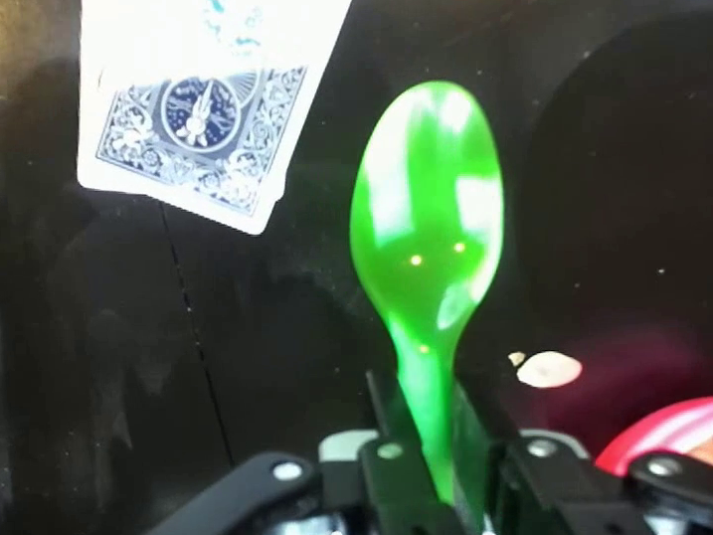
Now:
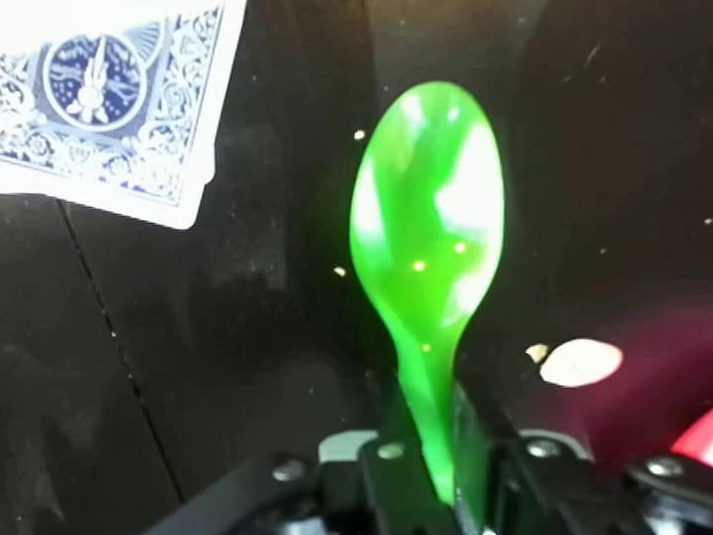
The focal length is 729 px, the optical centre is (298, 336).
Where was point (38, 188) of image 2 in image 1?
[145, 191]
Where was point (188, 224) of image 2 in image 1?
[259, 231]
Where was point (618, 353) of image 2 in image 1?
[578, 365]
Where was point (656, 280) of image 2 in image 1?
[616, 313]
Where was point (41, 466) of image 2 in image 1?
[120, 406]
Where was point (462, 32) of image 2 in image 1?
[489, 105]
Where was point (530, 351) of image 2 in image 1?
[511, 357]
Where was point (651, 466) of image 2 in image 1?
on the gripper
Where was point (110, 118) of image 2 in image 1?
[209, 143]
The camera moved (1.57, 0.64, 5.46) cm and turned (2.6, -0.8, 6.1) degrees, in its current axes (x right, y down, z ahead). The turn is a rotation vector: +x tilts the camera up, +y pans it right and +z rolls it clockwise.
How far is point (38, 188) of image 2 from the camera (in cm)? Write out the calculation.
Match in image 1: (145, 191)
Lens distortion: small
Corrected for the turn = (145, 191) rotated by (-2.6, 0.8, -6.1) degrees = (144, 242)
Parallax in x = 144 − 38 = 106 px
Pixels from centre = 144 − 298 = -154 px
Depth = (focal length × move right − pixels from centre × move ahead) / parallax = (729 × 1.57 − (-154) × 5.46) / 106 = (1144.53 − (-840.84)) / 106 = 1985.37 / 106 = 18.7 cm
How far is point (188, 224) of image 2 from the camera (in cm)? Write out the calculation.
Match in image 1: (259, 231)
Lens distortion: small
Corrected for the turn = (259, 231) rotated by (-2.6, 0.8, -6.1) degrees = (260, 269)
Parallax in x = 260 − 188 = 72 px
Pixels from centre = 260 − 298 = -38 px
Depth = (focal length × move right − pixels from centre × move ahead) / parallax = (729 × 1.57 − (-38) × 5.46) / 72 = (1144.53 − (-207.48)) / 72 = 1352.01 / 72 = 18.8 cm
